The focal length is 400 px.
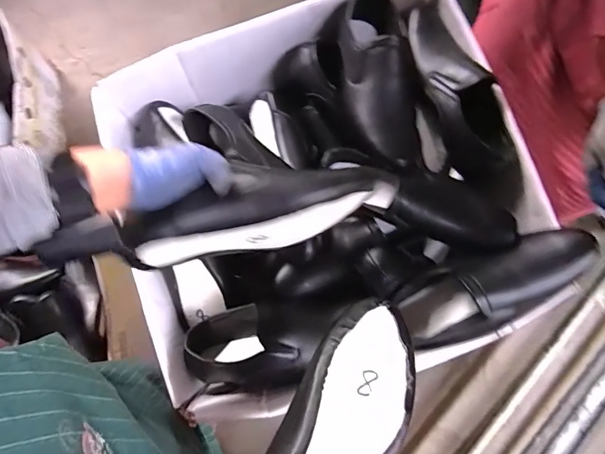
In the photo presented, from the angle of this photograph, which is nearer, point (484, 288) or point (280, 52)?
point (484, 288)

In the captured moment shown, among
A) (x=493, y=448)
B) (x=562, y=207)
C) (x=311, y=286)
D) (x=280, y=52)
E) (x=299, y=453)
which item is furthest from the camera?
(x=493, y=448)

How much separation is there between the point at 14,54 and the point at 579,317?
1742 millimetres

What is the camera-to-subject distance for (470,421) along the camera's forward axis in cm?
122.5

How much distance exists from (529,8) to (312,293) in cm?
59.7

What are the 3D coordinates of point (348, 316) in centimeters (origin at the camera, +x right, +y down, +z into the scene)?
(4.8, 9.4, 42.5)

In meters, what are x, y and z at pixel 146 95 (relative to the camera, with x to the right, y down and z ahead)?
(-0.272, -0.230, 0.684)

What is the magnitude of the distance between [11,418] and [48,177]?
0.227 m

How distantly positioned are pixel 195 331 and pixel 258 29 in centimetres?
49.0

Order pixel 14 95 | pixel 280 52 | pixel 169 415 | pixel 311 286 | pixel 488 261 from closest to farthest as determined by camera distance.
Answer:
pixel 169 415, pixel 488 261, pixel 311 286, pixel 280 52, pixel 14 95

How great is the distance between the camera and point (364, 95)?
1.936 feet

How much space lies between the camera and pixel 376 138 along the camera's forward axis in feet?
1.888

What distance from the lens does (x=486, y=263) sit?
0.567m

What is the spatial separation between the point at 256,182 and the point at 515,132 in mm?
414

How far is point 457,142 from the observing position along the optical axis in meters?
0.617

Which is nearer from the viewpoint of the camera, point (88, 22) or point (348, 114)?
point (348, 114)

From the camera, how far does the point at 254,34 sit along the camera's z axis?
2.144 feet

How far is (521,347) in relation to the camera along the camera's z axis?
49.89 inches

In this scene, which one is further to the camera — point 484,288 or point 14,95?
point 14,95

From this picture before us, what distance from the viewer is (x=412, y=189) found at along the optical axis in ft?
1.898

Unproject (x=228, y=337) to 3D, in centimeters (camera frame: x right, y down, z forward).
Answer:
(-11.6, 17.3, 62.8)

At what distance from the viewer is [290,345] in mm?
571

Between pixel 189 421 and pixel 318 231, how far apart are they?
0.299 meters
